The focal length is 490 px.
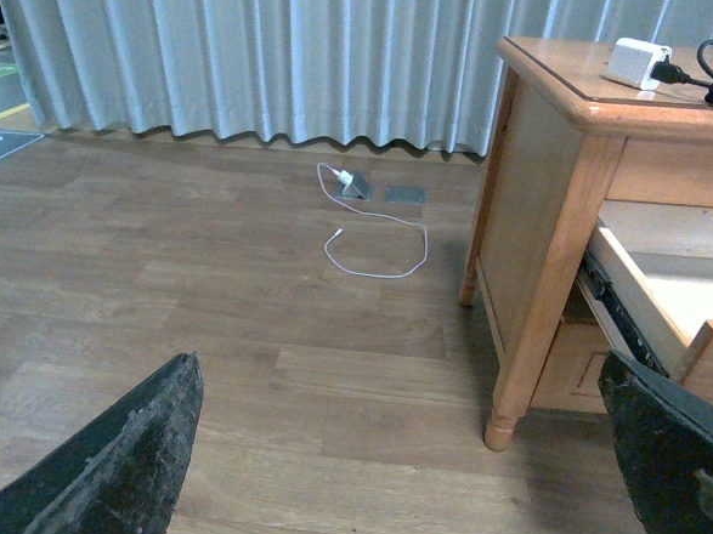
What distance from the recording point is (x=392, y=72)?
1610mm

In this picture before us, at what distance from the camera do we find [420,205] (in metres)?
1.42

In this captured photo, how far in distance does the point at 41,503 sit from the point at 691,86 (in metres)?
0.59

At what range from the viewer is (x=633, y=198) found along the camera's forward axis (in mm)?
470

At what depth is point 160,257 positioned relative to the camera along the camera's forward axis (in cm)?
112.0

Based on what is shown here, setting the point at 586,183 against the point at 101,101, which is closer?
the point at 586,183

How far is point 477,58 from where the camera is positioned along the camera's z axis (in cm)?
156.6

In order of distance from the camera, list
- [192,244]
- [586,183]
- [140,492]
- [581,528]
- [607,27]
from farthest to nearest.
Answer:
[607,27] > [192,244] > [581,528] > [586,183] > [140,492]

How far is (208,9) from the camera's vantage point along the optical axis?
151.7 cm

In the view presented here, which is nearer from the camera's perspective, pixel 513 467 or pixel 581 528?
pixel 581 528

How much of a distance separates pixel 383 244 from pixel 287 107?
2.464ft

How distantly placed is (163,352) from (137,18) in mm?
1233

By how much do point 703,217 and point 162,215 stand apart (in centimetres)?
118.0

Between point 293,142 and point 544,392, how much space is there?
4.461 ft

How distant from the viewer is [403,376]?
2.761ft

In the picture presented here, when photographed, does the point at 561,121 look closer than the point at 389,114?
Yes

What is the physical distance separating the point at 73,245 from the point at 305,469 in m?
0.84

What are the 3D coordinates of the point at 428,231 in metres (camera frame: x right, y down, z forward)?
(0.189, -0.094, 1.289)

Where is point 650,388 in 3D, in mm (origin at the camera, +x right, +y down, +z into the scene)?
(52, 22, 85)

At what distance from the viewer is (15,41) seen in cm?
158.9

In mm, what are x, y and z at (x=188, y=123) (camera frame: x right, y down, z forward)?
(-608, -522, 1749)

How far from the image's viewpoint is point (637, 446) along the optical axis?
8.6 centimetres

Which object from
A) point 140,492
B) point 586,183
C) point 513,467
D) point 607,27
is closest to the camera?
point 140,492
